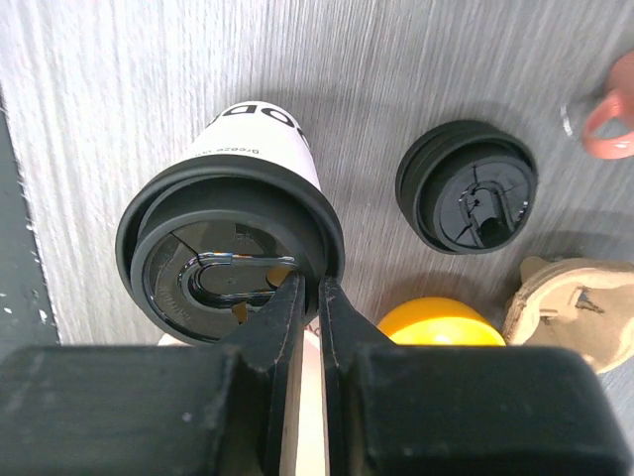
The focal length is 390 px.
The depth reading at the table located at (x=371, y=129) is 265 mm.
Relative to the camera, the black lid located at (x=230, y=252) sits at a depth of 141 mm.
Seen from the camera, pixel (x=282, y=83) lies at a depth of 248 mm.
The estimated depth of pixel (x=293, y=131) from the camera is 207 mm.
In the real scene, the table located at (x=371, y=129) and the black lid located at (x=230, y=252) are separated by 162 mm, point to point.
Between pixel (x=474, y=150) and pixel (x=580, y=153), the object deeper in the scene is pixel (x=580, y=153).
